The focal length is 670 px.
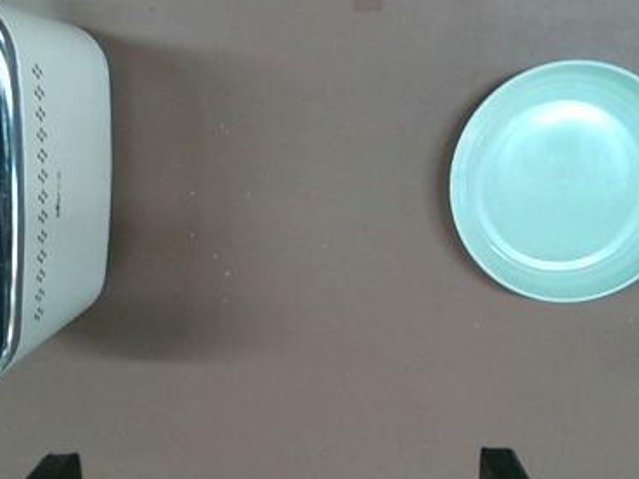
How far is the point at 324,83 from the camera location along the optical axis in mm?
557

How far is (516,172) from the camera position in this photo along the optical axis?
55.8 centimetres

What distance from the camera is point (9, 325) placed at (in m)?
0.418

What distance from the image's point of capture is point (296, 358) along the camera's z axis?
0.602 metres

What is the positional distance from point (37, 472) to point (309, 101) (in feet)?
1.486

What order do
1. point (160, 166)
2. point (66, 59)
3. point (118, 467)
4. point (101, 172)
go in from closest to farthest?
point (66, 59)
point (101, 172)
point (160, 166)
point (118, 467)

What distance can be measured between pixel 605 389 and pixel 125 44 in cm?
51.4

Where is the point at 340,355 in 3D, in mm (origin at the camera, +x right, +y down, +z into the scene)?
(19, 102, 600)

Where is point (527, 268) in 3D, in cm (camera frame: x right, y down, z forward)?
(17.7, 2.5, 57.1)

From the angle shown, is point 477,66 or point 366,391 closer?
point 477,66

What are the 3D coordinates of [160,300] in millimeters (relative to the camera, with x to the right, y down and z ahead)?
(-140, 53, 596)

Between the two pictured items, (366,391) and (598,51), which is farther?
(366,391)

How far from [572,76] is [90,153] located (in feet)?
1.262

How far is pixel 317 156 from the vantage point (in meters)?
0.568

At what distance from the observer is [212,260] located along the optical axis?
58.8 cm

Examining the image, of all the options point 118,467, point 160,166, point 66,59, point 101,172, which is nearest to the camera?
point 66,59

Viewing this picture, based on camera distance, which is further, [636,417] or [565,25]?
[636,417]

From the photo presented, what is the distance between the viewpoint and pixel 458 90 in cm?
55.4

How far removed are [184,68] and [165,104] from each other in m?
0.035

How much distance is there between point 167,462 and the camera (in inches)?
24.58

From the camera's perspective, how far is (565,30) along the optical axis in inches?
21.35

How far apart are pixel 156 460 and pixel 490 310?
1.093 feet

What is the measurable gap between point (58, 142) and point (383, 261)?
0.920ft
